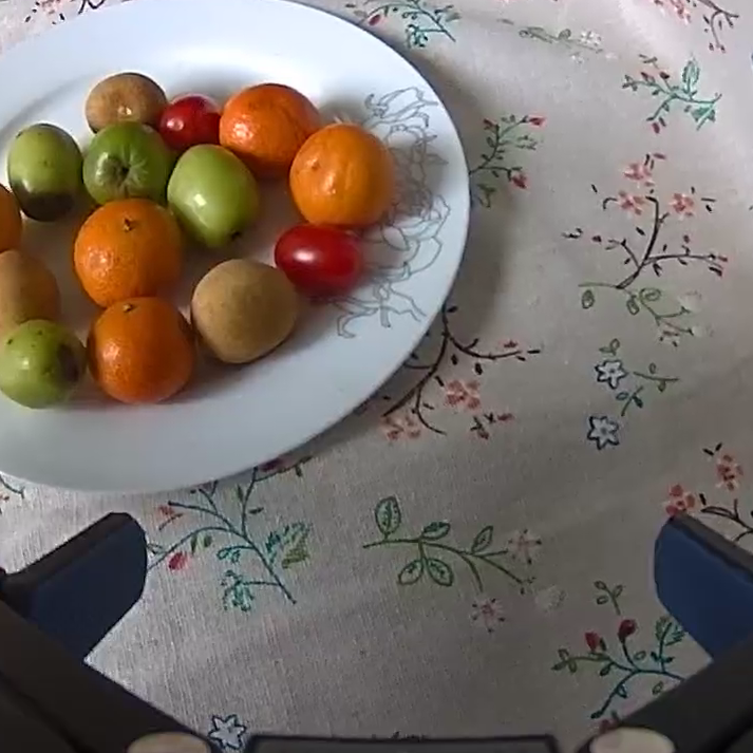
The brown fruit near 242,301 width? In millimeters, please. About 28 mm.
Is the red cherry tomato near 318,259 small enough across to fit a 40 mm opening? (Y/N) Y.
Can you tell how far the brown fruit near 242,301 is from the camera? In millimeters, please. About 204 mm.
